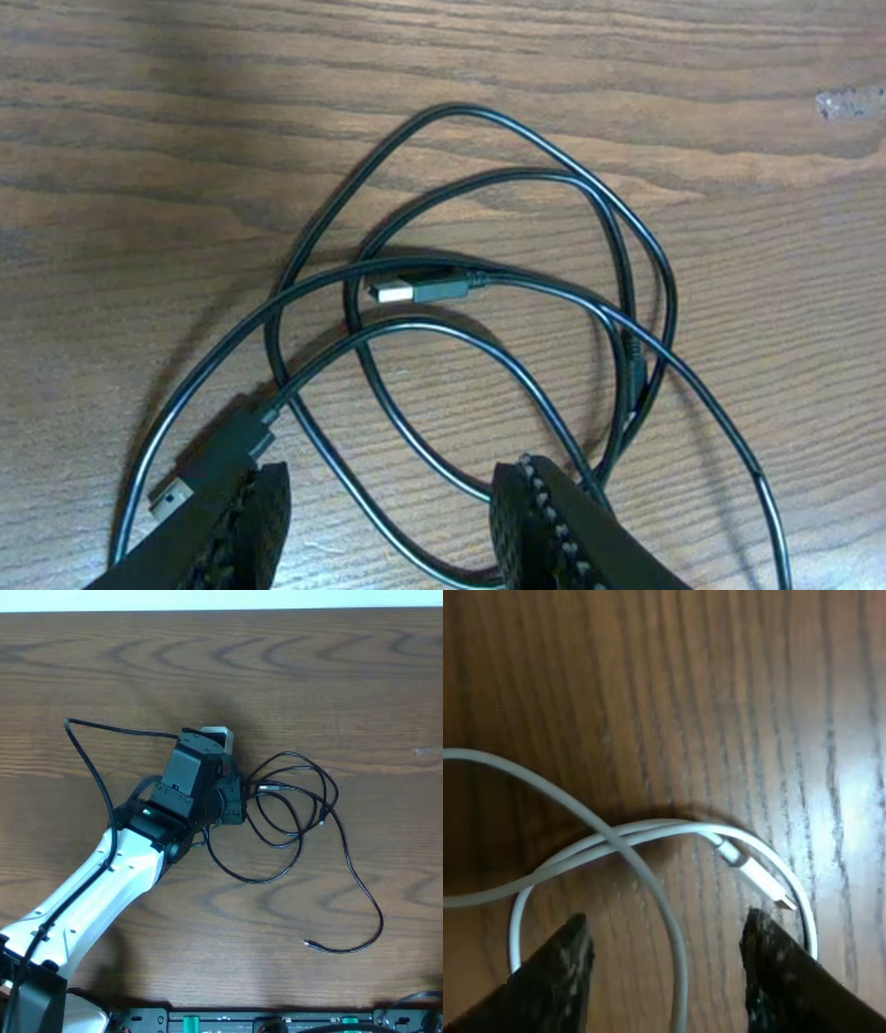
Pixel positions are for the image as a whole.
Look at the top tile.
What's the forward offset of the silver-tipped plug near (416, 288) from the fingertips along the tool axis in cm? Answer: Approx. 11.4 cm.
